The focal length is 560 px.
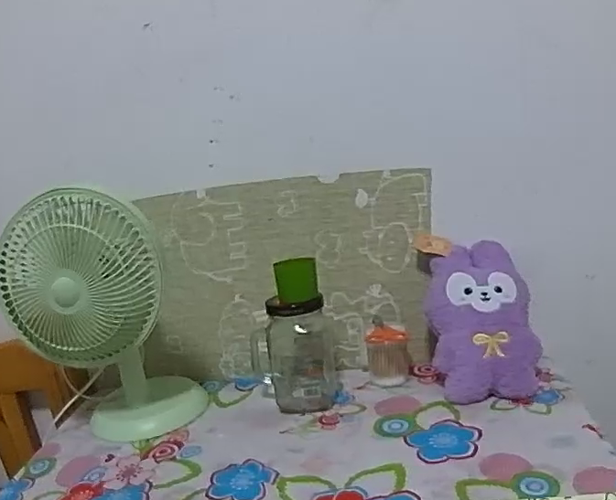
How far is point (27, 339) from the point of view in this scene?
2.093ft

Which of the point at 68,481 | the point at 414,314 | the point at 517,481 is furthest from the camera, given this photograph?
the point at 414,314

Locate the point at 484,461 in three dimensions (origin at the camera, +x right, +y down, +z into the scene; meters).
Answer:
(0.178, 0.212, 0.522)

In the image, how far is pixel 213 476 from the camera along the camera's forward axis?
0.566 metres

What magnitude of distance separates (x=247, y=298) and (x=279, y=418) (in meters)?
0.206

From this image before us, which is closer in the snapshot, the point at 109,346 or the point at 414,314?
the point at 109,346

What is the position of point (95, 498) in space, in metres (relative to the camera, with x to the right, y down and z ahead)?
(-0.244, 0.255, 0.547)

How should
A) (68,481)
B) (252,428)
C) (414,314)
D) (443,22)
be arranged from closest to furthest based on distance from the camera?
(68,481), (252,428), (443,22), (414,314)

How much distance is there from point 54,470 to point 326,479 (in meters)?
0.355

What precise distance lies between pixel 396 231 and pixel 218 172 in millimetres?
268

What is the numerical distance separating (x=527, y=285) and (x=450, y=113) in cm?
27.3

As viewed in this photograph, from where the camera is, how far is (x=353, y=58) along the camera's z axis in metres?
0.755

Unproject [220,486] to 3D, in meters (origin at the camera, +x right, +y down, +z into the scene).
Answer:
(-0.097, 0.238, 0.542)

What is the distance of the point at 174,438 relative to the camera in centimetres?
66.8

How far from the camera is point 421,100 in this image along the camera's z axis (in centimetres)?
75.5

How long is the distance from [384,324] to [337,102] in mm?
326

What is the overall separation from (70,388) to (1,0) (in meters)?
0.663

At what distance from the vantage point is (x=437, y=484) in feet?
1.618

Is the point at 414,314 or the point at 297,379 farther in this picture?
the point at 414,314

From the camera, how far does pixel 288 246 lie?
0.811 m

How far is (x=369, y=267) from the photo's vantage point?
0.803 meters

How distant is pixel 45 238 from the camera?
59.9cm

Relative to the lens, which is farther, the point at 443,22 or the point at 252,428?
the point at 443,22
